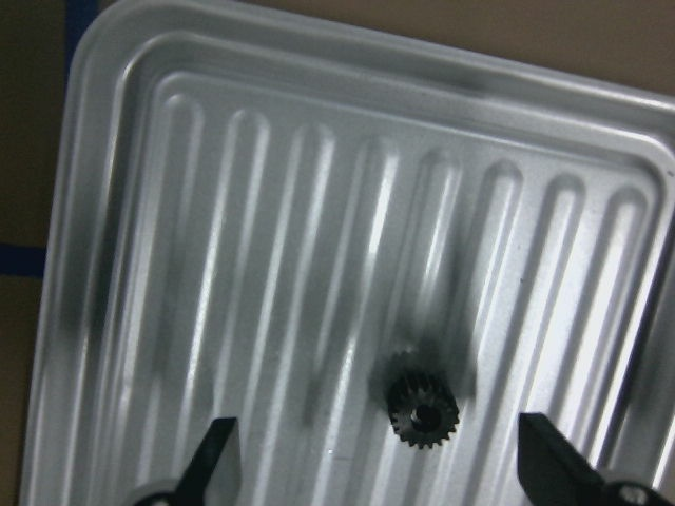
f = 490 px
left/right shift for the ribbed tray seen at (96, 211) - 86 mm left.
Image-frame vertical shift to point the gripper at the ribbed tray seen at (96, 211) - Up.
